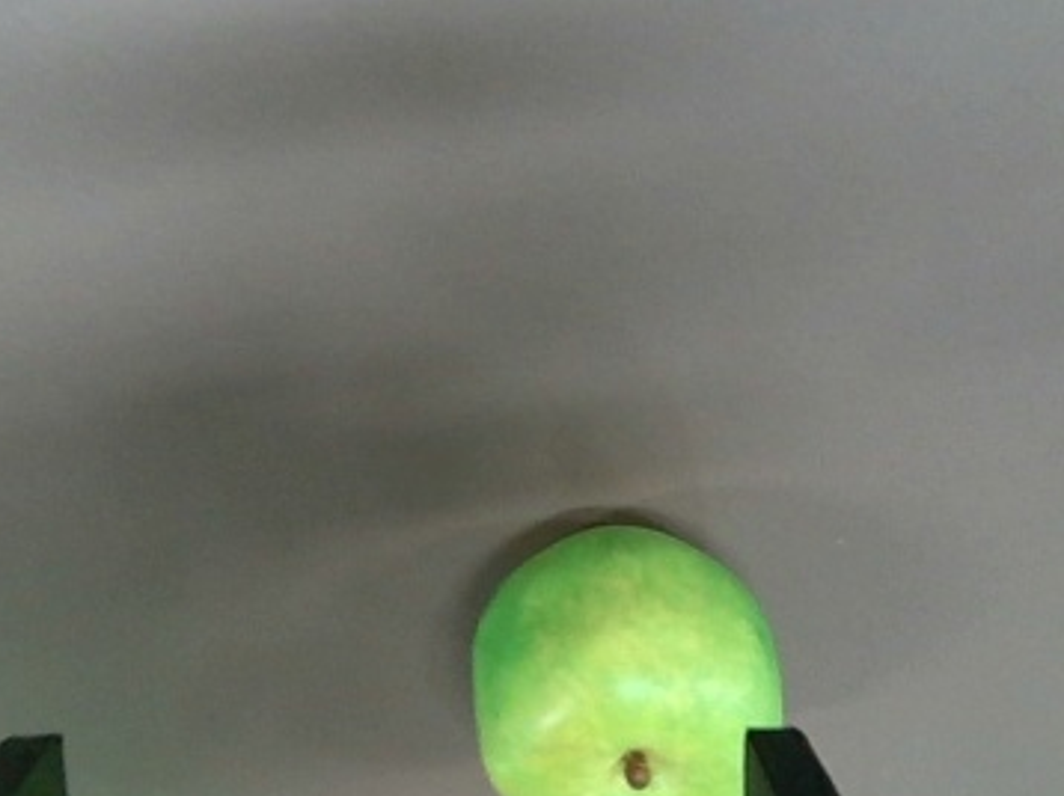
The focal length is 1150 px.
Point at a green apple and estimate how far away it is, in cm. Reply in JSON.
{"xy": [625, 654], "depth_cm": 27.0}
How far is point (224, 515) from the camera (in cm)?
32.2
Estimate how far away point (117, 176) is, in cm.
27.9
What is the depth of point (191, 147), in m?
0.28
